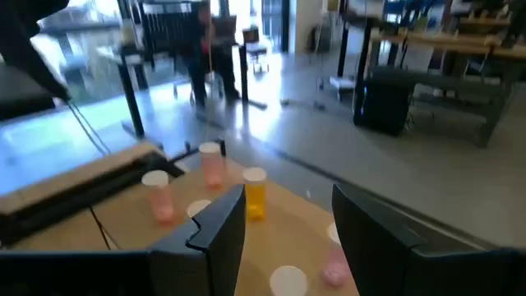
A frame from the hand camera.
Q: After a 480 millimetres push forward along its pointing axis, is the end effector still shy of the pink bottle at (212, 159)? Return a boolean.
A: false
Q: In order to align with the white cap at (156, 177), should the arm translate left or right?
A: left
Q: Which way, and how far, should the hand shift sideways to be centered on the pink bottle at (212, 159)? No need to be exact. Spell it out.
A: left by eighty-four millimetres
